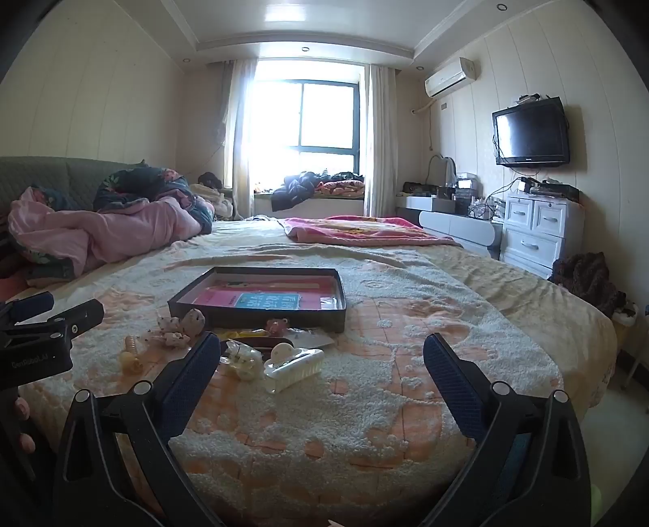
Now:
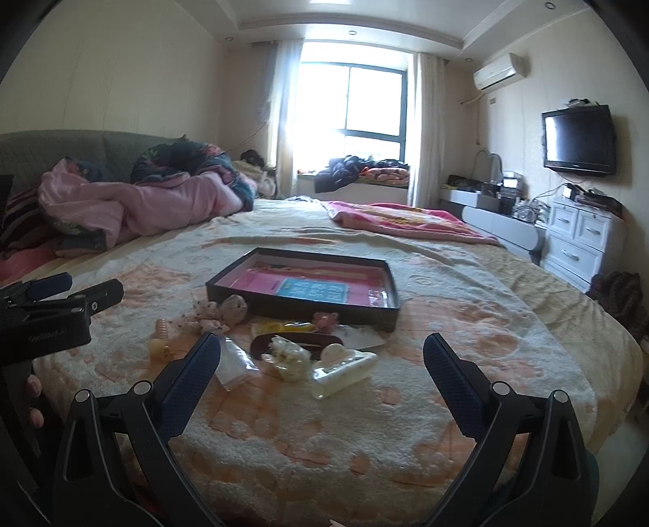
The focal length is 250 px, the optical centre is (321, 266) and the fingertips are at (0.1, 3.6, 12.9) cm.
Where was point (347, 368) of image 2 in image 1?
[294, 363]
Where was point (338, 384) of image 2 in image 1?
[288, 379]
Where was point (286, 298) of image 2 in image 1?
[242, 309]
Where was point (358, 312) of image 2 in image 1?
[308, 316]
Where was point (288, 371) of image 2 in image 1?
[242, 370]
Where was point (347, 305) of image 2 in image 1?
[297, 311]
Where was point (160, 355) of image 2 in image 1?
[131, 368]
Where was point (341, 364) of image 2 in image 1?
[289, 361]
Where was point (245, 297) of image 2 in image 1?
[203, 310]
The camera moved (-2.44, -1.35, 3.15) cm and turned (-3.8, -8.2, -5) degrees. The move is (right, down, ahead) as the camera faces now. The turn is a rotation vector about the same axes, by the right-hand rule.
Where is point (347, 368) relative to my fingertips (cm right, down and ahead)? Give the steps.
Same point in image 1: (294, 363)
Lens distortion: small
Without the rotation = (294, 363) rotated by (3.8, 8.2, 5) degrees = (323, 343)
Shift in y = 343 − 368 = -25 px
Pixels from centre = 343 − 266 = 77 px
Depth = (focal length × move down − pixels from centre × move ahead) ÷ shift = (250 × (-1.35) − 77 × 3.15) ÷ (-25) = (-337.5 − 242.55) ÷ (-25) = -580.05 ÷ (-25) = 23.2 cm
Right of the camera ≈ 2.6 cm
Down from the camera ≈ 10.1 cm
From the fingertips = (right, down, depth) − fingertips = (2.6, 10.1, 23.2) − (0.1, 3.6, 12.9) = (2.5, 6.5, 10.3) cm
If I closed now, would that point be between the fingertips? no
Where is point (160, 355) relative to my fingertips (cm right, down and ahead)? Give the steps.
Same point in image 1: (131, 368)
Lens distortion: too large to triangulate
Depth ≈ 23.3 cm
Right of the camera ≈ -18.8 cm
Down from the camera ≈ 10.4 cm
From the fingertips = (right, down, depth) − fingertips = (-18.8, 10.4, 23.3) − (0.1, 3.6, 12.9) = (-18.9, 6.8, 10.4) cm
If I closed now, would that point be between the fingertips? no
